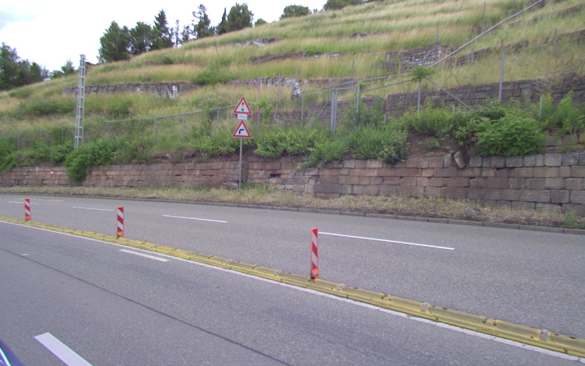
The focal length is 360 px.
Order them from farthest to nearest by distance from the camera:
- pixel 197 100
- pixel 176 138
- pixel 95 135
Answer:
pixel 197 100, pixel 95 135, pixel 176 138

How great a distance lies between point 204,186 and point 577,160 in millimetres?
13335

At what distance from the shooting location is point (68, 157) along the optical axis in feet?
73.9

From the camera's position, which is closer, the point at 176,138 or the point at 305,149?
the point at 305,149

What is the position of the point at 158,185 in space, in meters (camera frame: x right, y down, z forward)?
(-6.84, 0.13, 18.43)

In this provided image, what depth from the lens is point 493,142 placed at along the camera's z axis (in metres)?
9.47

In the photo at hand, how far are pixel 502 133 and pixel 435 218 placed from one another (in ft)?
8.81

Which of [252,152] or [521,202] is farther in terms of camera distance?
[252,152]

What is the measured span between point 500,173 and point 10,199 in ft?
81.2

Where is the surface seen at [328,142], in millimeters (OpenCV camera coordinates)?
(1398, -1559, 14295)

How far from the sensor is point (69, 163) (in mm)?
22378

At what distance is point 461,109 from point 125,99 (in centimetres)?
2801

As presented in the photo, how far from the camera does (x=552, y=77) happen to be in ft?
40.1

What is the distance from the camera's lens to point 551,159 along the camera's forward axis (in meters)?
8.77

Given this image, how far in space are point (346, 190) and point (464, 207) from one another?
12.5 ft

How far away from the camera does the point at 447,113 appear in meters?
11.3

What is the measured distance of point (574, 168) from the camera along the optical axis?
8.54 meters

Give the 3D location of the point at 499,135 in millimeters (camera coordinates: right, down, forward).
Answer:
(5303, -1195, 9359)

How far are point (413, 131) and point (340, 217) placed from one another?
3975 mm

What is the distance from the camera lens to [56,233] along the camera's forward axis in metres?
8.99

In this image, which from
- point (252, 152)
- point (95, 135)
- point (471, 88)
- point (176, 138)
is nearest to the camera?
point (471, 88)

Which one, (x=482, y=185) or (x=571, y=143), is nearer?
(x=571, y=143)

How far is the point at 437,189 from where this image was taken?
1058cm
